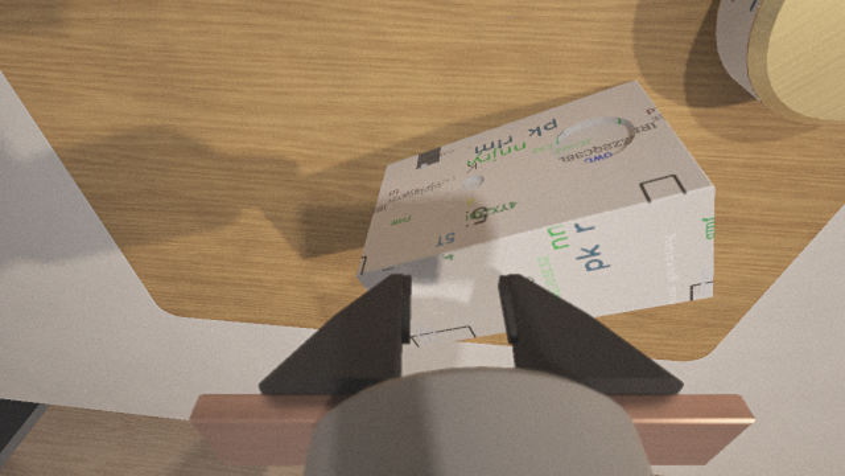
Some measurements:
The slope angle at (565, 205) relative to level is 90°.
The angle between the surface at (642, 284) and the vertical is 90°.
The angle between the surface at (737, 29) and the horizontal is 90°.
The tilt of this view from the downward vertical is 43°.
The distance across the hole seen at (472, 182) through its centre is 1 centimetre.
